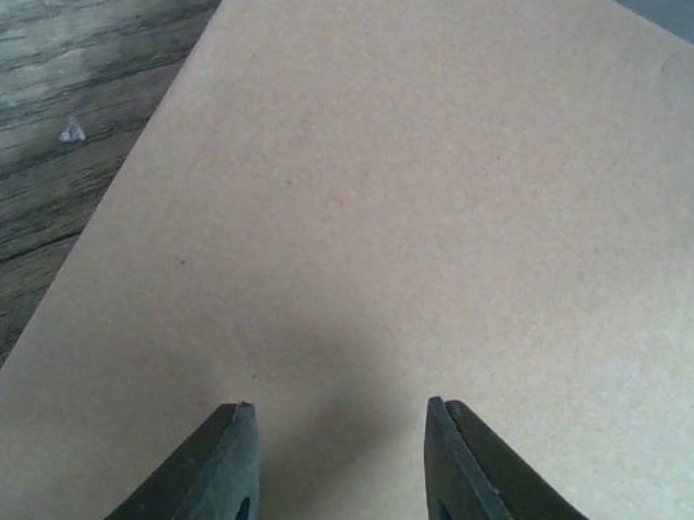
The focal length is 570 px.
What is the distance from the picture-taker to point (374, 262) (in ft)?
0.370

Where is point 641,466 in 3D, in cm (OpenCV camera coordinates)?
(6.2, 4.3, 12.1)

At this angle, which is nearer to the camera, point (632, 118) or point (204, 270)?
point (204, 270)

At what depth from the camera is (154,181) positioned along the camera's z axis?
105 millimetres

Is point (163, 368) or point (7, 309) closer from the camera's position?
point (163, 368)

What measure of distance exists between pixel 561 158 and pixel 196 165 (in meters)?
0.080

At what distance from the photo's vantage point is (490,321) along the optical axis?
11.7cm

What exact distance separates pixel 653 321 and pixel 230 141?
0.100 meters

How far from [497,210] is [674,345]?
0.051m

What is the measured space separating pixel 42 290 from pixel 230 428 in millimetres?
70

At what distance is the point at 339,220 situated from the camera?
0.112 meters

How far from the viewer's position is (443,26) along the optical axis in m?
0.125

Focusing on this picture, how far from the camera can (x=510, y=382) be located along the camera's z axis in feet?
0.383

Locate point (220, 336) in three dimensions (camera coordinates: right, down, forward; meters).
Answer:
(-0.023, 0.014, 0.104)

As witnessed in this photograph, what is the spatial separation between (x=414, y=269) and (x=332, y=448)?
0.038 metres

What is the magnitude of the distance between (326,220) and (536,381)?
55mm

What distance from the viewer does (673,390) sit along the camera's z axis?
0.125m

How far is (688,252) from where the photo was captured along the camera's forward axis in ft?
0.431

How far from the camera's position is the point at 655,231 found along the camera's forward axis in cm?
13.0

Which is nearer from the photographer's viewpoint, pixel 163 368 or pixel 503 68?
pixel 163 368

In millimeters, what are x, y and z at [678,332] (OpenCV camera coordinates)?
(75, 16, 128)
